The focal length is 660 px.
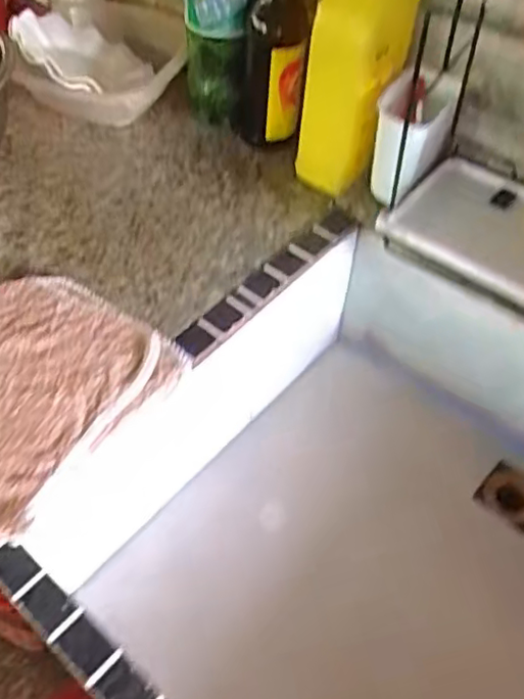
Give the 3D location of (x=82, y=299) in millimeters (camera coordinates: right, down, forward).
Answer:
(-176, -48, 632)

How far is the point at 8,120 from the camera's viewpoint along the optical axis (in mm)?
787

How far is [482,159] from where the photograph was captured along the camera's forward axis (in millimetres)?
680

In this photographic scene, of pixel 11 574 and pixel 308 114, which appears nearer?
pixel 11 574

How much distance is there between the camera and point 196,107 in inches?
31.61

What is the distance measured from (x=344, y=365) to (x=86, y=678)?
18.92 inches

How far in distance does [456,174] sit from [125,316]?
351 mm

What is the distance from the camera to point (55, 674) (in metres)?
1.027

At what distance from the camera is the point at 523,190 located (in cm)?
67.4

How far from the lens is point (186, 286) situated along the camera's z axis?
0.657 m

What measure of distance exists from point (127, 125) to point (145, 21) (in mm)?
175

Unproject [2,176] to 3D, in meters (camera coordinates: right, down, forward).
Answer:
(-0.303, -0.201, 0.752)

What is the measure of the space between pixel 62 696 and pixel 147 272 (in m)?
0.753

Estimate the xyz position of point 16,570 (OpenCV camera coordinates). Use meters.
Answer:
(-0.186, 0.168, 0.480)

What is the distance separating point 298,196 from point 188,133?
17.7 cm

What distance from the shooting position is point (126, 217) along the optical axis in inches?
28.01

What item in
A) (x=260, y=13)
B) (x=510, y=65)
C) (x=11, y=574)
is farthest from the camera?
(x=260, y=13)

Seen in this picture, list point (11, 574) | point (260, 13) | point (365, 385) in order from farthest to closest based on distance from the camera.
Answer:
point (365, 385)
point (260, 13)
point (11, 574)

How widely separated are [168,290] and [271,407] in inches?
8.97

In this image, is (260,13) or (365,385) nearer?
(260,13)

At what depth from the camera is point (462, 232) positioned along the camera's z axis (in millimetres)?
659

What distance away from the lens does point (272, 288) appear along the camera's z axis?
2.166 ft

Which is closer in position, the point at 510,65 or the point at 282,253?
the point at 510,65
